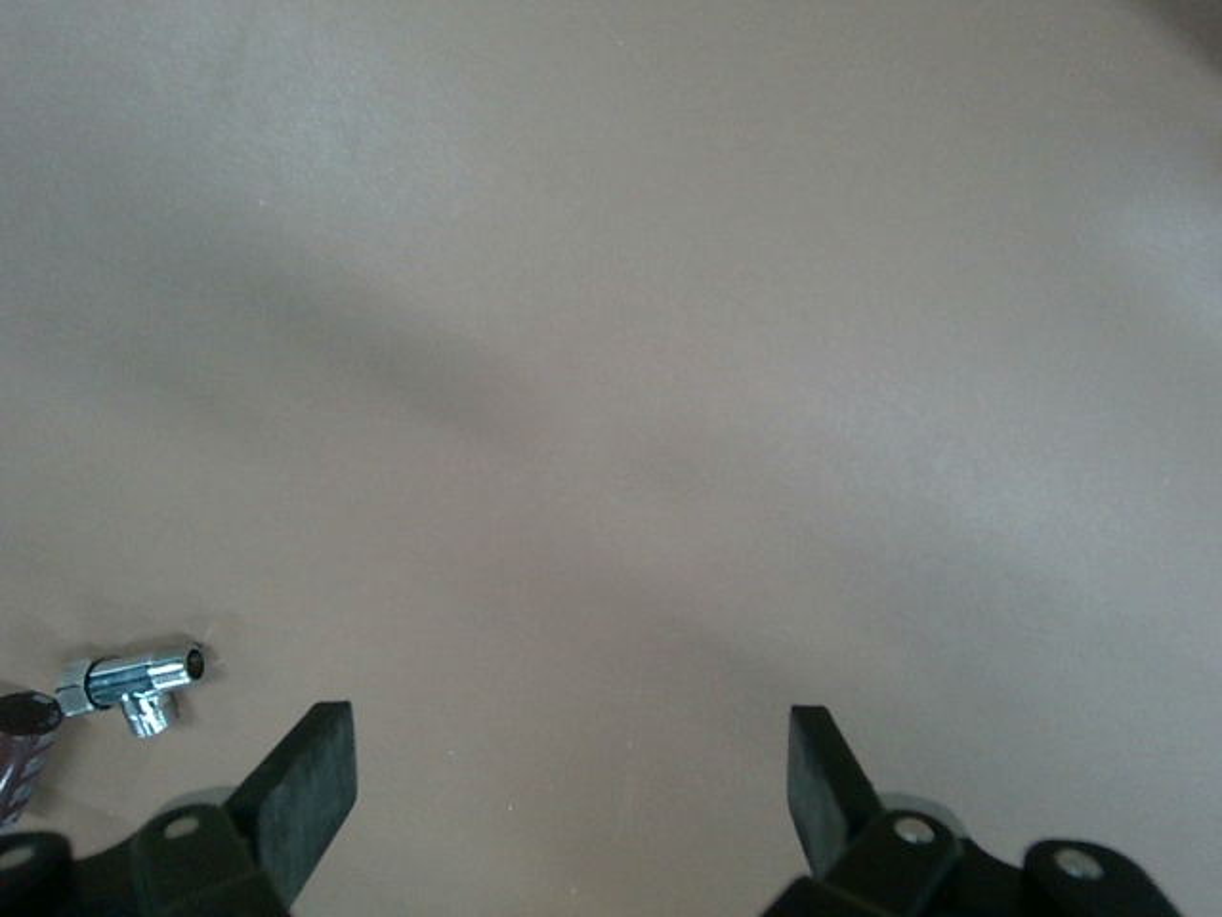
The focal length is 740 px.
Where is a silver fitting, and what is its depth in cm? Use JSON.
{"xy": [142, 682], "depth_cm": 33.2}
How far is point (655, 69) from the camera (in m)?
0.30
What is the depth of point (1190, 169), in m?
0.31
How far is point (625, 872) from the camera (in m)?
0.38
